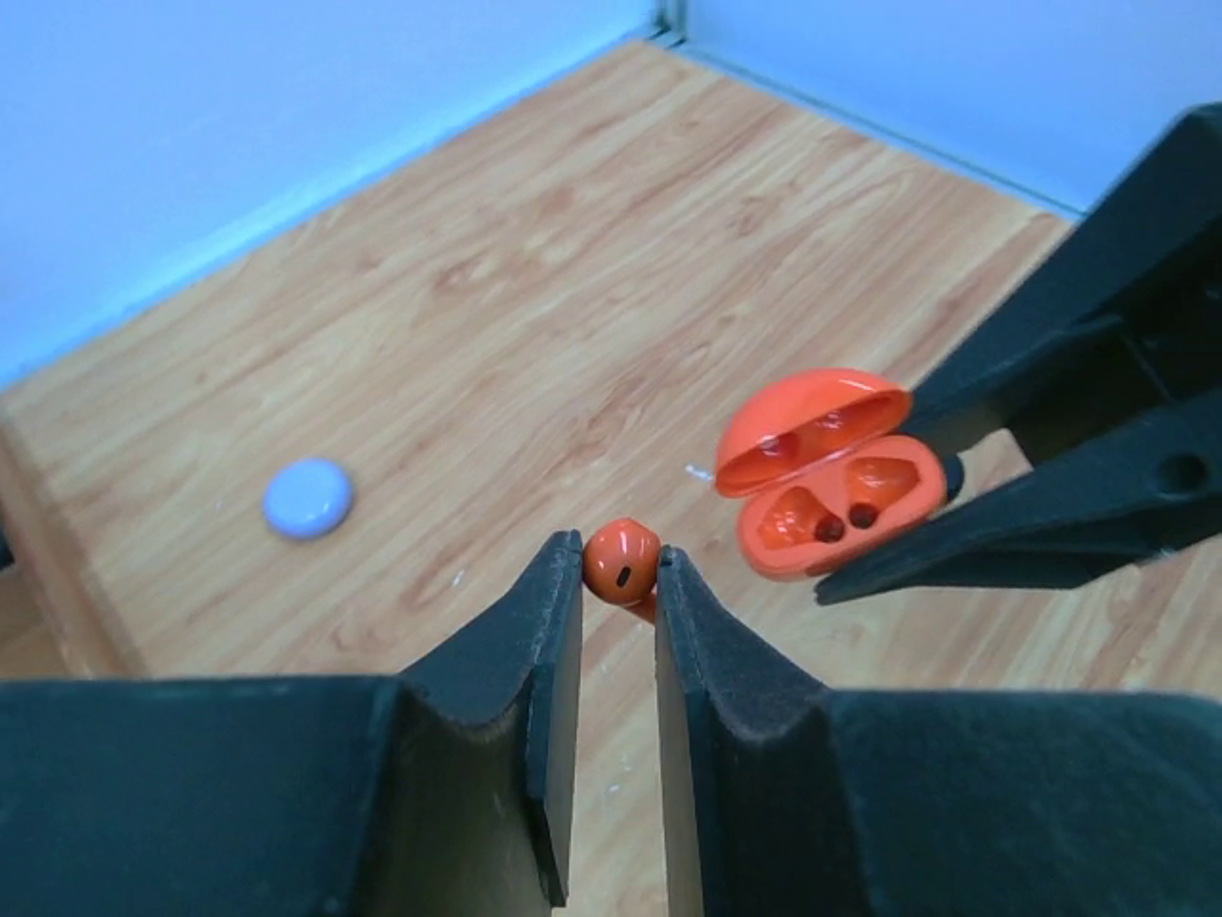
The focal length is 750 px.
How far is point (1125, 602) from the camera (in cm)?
39.5
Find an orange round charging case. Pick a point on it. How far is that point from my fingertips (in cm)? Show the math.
Where the fingertips would meet: at (619, 558), depth ≈ 14.9 cm
Orange round charging case: at (829, 486), depth ≈ 17.0 cm
Ahead = object depth − fingertip depth = 17.0 − 14.9 = 2.1 cm
Right of the fingertips ≈ 4.8 cm
Down from the fingertips ≈ -1.4 cm
Straight-line distance = √(ahead² + right² + down²) = √(2.1² + 4.8² + (-1.4)²) = 5.4 cm
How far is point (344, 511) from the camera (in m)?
0.44
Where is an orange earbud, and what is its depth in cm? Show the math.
Location: (621, 554)
Edges: (618, 604), (623, 518)
Size in the image = √((623 − 618)² + (604 − 518)²) = 86 px
Real size ≈ 1.6 cm
Distance = focal length × real size / size in the image = 750 × 1.6 / 86 = 14.0 cm
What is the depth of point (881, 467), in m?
0.17
